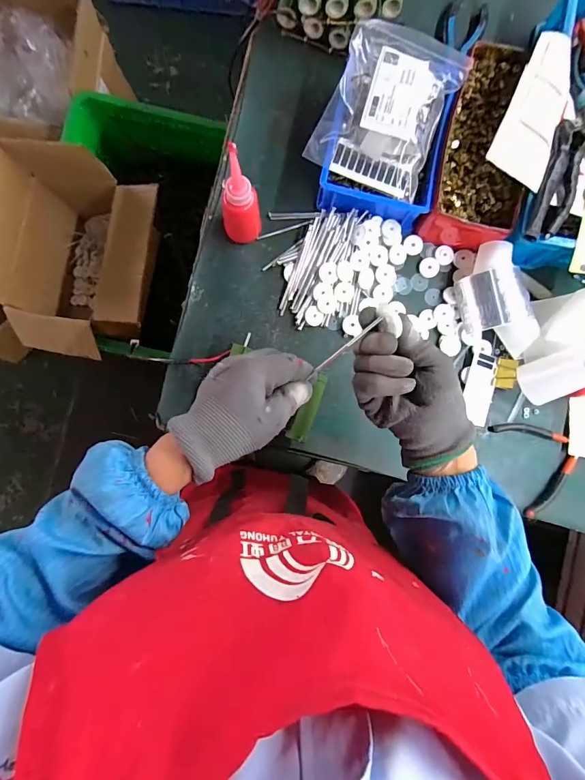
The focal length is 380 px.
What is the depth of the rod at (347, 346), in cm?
33.7
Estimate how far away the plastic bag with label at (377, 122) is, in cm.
46.8
